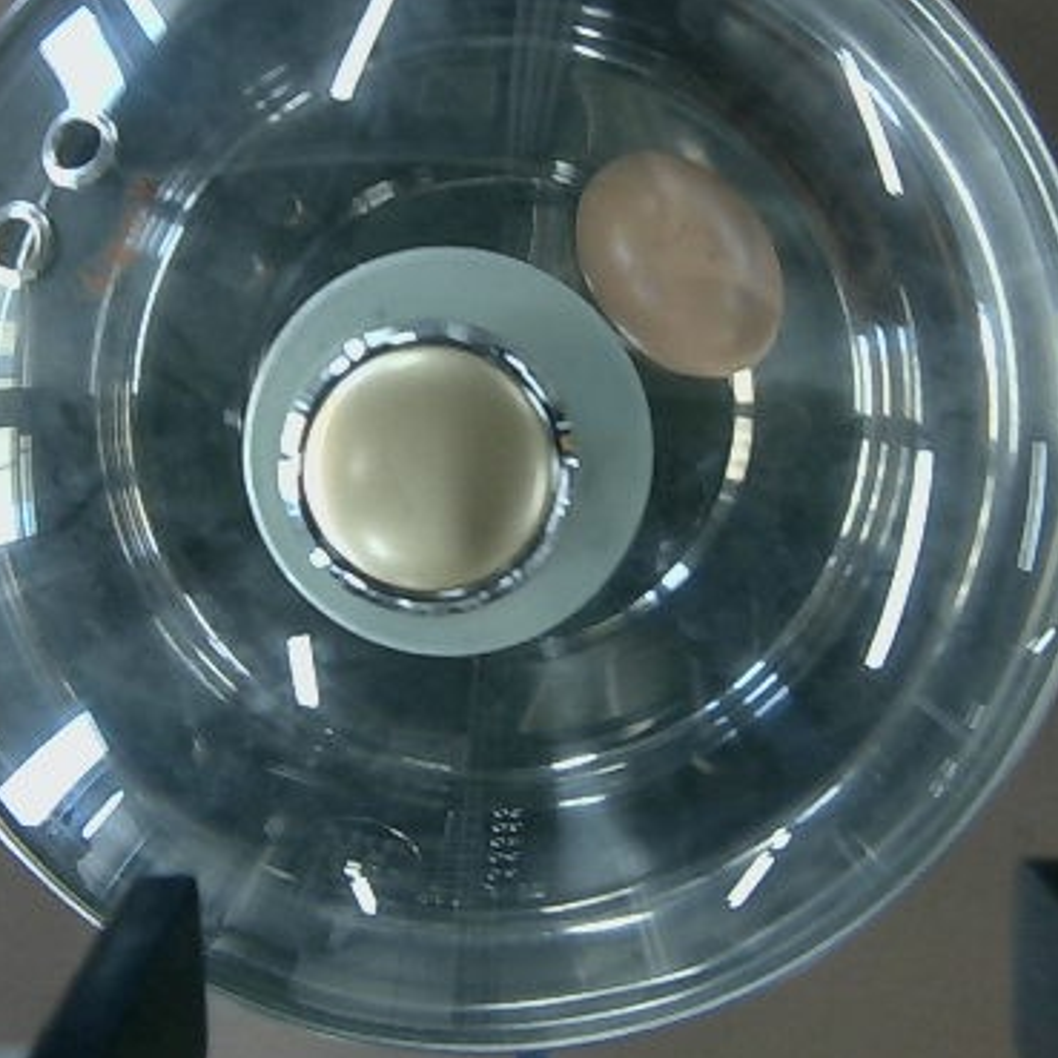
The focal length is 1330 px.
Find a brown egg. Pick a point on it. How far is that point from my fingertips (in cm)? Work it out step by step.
Where the fingertips would meet: pixel (597, 896), depth ≈ 16.0 cm
Brown egg: pixel (678, 256), depth ≈ 29.1 cm
Ahead = object depth − fingertip depth = 29.1 − 16.0 = 13.1 cm
Right of the fingertips ≈ 2.7 cm
Down from the fingertips ≈ -9.1 cm
Distance = √(ahead² + right² + down²) = √(13.1² + 2.7² + (-9.1)²) = 16.2 cm
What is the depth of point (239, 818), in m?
0.277
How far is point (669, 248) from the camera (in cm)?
29.2
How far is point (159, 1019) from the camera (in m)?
0.126
